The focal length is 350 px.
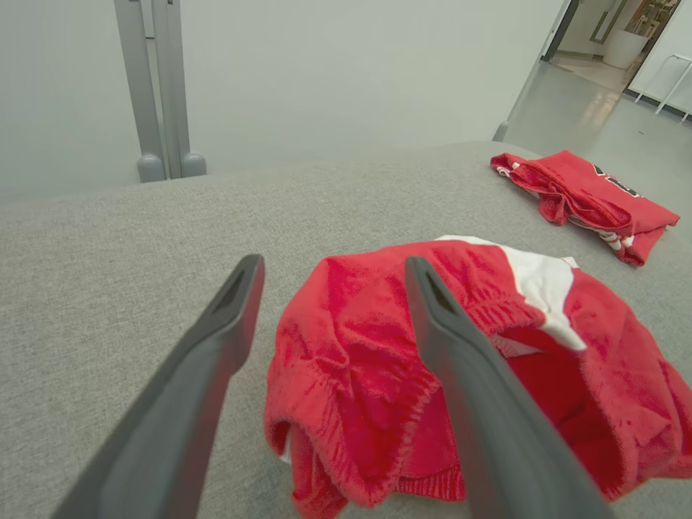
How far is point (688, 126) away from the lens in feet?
9.039

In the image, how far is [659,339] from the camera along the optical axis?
297mm

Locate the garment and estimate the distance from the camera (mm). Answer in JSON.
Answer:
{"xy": [367, 347], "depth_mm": 128}

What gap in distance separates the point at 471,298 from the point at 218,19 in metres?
0.564

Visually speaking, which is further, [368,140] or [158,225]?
[368,140]

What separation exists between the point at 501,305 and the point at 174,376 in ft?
0.382

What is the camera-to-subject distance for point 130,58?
47.2 centimetres

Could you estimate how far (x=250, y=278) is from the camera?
92 mm

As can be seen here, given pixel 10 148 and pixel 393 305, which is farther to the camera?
pixel 10 148

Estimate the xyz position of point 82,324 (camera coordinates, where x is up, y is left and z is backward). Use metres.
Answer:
(-0.037, 0.151, -0.190)

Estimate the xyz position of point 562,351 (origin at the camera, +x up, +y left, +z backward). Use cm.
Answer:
(-3.5, -8.3, -14.0)

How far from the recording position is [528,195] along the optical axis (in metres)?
0.437

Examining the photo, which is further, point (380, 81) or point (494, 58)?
point (494, 58)

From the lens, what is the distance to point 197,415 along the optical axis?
2.49 inches

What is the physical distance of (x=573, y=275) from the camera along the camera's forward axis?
0.167 m

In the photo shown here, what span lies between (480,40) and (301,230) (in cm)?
78.8

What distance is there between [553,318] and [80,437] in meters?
0.210

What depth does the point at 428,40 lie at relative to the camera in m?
0.726
